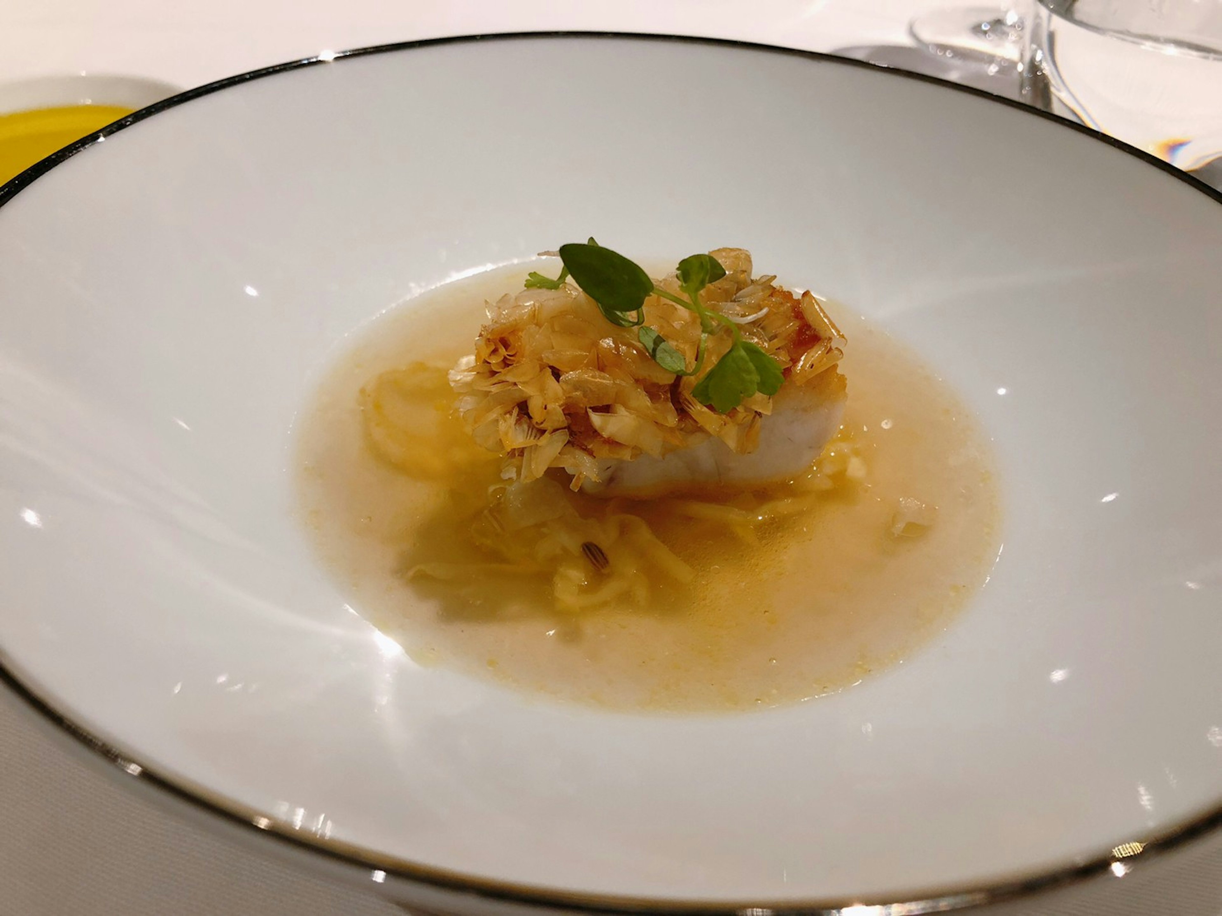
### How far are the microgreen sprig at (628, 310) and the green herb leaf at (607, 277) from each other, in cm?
0.8

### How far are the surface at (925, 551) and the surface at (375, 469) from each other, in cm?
10.8

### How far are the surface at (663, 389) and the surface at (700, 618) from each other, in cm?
4.2

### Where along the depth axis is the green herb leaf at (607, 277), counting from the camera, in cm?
23.3

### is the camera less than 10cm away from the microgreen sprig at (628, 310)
no

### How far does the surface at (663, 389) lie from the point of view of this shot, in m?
0.243

